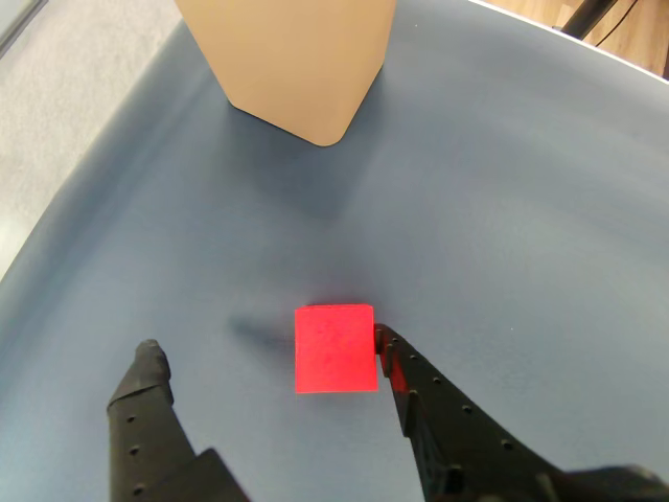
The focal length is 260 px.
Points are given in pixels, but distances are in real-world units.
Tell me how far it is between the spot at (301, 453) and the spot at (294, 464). approximately 7 millimeters
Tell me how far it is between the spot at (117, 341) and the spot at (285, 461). approximately 114 millimeters
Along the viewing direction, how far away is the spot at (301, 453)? approximately 136 millimeters
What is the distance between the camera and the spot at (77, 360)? approximately 144 millimeters
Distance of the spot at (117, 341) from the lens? approximately 145 millimeters
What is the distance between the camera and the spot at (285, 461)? approximately 136 millimeters
